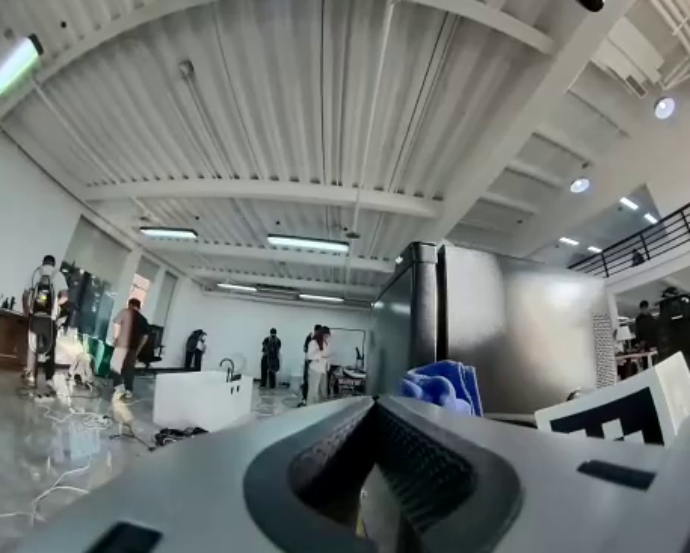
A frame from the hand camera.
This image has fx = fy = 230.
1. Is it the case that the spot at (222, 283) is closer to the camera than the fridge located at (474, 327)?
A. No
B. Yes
A. No
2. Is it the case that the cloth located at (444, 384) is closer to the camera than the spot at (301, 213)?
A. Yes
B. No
A. Yes
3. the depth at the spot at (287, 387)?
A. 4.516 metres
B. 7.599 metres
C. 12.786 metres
A. 4.516 metres
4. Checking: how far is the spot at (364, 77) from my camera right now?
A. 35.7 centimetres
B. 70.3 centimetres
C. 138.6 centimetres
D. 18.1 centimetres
C. 138.6 centimetres
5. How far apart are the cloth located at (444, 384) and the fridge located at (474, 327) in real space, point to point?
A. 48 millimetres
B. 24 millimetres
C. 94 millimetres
C. 94 millimetres
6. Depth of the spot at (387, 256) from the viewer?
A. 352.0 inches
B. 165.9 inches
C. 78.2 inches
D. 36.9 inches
B. 165.9 inches
